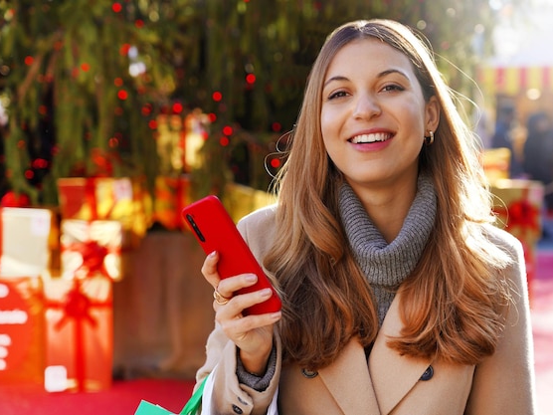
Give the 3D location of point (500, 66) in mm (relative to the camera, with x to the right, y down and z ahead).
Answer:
(3697, -2328, 12236)

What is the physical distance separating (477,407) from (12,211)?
3254 millimetres

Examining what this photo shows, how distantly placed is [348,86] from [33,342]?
3.28m

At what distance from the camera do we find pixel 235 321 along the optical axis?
157 cm

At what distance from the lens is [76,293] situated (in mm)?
4408

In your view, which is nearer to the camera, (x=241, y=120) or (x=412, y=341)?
(x=412, y=341)

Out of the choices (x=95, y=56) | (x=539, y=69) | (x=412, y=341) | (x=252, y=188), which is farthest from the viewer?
(x=539, y=69)

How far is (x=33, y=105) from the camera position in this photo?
4.40 meters

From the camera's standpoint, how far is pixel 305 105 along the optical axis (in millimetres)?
1974

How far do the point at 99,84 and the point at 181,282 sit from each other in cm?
139

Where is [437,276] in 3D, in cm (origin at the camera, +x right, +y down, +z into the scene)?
(41, 17, 188)

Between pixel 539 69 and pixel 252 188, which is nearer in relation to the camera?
pixel 252 188

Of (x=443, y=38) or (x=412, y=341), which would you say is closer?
(x=412, y=341)

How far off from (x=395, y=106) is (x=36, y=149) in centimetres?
372

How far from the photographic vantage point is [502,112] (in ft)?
38.3

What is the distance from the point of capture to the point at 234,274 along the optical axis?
5.21ft

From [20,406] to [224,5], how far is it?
256 cm

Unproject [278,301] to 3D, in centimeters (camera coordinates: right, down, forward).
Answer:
(1, 20, 156)

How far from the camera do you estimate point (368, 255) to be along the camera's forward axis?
1823 millimetres

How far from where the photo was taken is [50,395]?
14.3 ft

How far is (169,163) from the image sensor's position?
462 centimetres

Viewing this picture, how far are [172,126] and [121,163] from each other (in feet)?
1.37

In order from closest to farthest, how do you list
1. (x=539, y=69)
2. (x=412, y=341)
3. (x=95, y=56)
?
(x=412, y=341) → (x=95, y=56) → (x=539, y=69)
